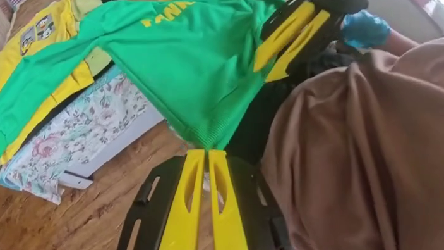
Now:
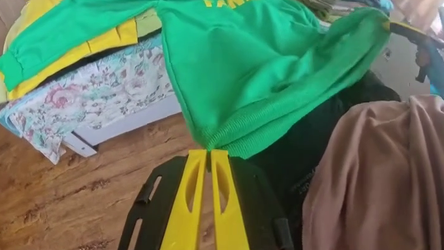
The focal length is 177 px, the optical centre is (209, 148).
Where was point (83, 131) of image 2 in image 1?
[74, 168]
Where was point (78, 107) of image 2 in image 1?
[62, 151]
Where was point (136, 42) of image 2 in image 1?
[93, 81]
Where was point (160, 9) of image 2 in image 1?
[103, 44]
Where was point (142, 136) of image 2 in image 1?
[129, 156]
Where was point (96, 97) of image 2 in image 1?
[75, 137]
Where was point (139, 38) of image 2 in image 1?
[95, 77]
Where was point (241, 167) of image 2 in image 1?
on the gripper
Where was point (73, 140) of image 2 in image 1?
[68, 178]
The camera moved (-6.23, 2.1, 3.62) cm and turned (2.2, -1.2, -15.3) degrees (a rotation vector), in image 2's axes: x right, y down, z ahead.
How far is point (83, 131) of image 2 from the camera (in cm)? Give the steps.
Match in image 1: (74, 168)
Lens distortion: too large to triangulate
Depth by eye ≈ 57.7 cm
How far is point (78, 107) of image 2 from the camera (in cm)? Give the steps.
Match in image 1: (62, 151)
Lens distortion: too large to triangulate
Depth by eye ≈ 41.8 cm
